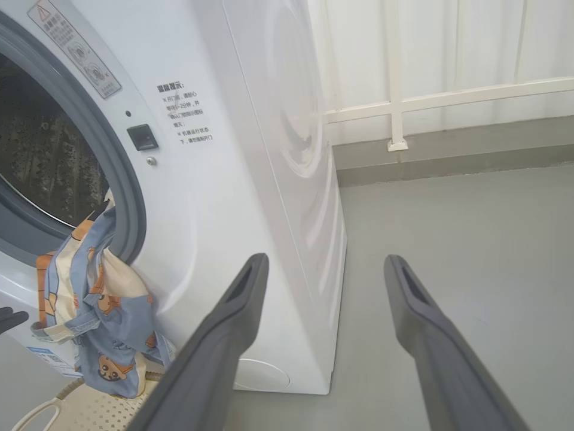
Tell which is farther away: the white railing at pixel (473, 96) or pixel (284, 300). white railing at pixel (473, 96)
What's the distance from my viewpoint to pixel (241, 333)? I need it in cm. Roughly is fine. 8
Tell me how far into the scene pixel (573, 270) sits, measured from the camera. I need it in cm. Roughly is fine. 53
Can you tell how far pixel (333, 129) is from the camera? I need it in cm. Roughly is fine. 121
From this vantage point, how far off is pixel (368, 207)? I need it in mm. 965
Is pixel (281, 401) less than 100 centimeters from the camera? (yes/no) Yes
